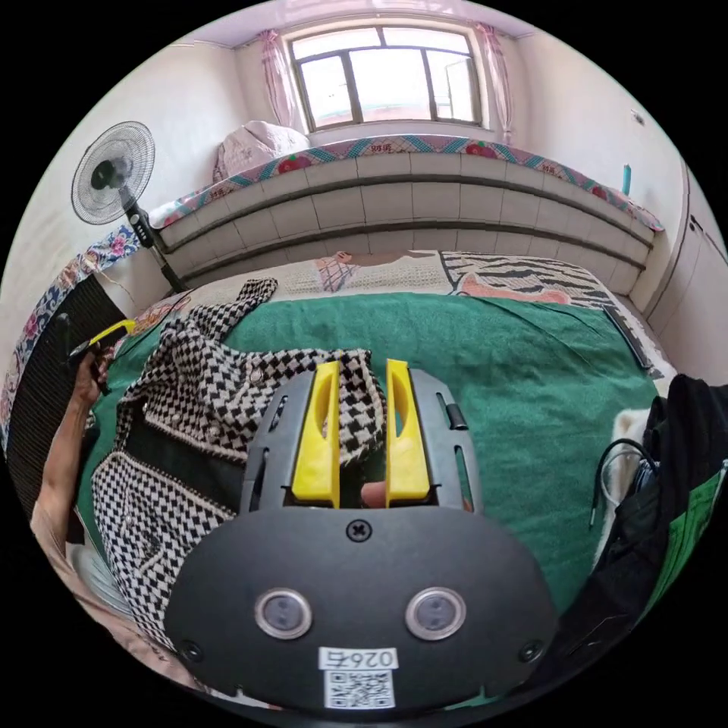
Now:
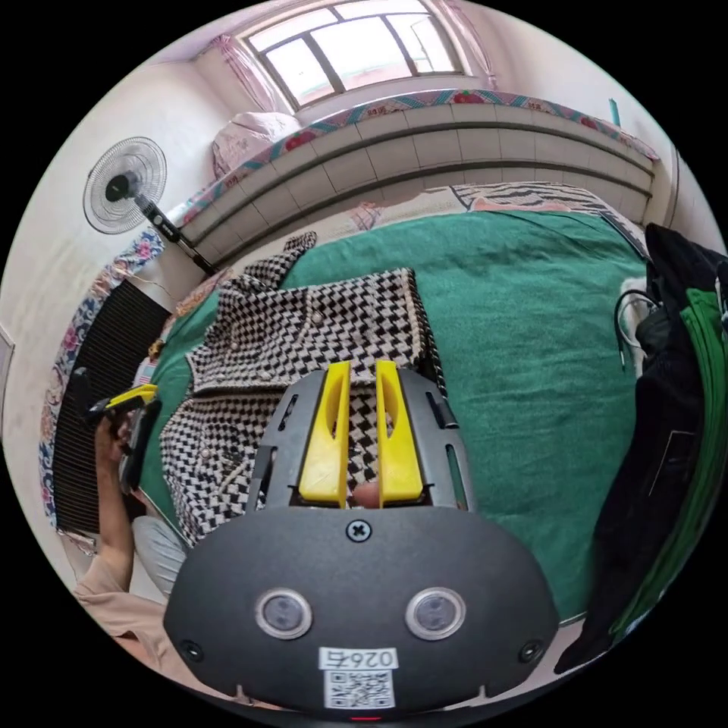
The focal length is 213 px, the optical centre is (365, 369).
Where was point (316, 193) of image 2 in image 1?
[300, 226]
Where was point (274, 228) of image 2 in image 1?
[251, 254]
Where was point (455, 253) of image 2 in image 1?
[425, 360]
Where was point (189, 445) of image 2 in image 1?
[115, 502]
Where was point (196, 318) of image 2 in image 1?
[142, 346]
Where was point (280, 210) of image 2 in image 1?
[260, 236]
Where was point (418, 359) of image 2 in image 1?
hidden
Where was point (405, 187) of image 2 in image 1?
[393, 237]
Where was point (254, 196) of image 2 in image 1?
[237, 215]
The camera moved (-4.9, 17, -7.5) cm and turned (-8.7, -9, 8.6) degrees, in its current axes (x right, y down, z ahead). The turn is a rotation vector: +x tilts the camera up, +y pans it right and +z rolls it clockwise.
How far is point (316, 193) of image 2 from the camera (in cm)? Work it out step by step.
Same point in image 1: (300, 226)
Lens distortion: too large to triangulate
Depth: about 112.0 cm
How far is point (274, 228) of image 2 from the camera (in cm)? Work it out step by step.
Same point in image 1: (251, 254)
Lens distortion: too large to triangulate
Depth: about 132.9 cm
